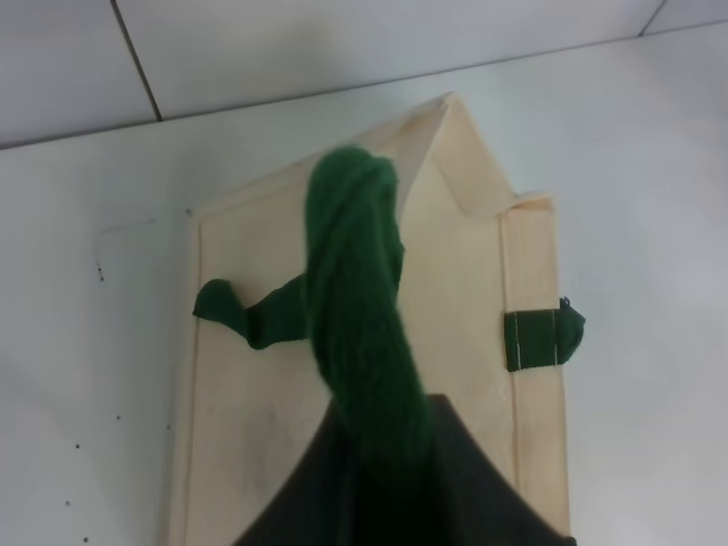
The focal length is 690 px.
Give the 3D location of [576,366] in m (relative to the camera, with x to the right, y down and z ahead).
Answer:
(0.134, 0.058, 0.453)

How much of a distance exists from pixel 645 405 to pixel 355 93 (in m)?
0.28

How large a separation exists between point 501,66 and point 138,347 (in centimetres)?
31.9

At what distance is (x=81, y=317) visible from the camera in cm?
42.8

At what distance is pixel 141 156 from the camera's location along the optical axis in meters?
0.46

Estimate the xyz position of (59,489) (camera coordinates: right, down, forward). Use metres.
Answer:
(-0.180, 0.123, 0.403)

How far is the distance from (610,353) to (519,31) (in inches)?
8.89

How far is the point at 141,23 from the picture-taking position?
37.2 centimetres

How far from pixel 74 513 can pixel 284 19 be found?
308 mm

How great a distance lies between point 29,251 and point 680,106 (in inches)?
18.22

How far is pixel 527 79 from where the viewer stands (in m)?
0.51

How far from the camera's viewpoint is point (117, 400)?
41.8 cm

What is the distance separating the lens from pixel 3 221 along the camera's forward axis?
1.439ft

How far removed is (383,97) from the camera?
485mm

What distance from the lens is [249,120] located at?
47.0 cm

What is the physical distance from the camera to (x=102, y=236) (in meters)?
0.44

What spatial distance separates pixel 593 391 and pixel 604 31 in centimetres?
25.9

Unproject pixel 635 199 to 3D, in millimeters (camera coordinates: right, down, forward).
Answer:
(187, -55, 490)
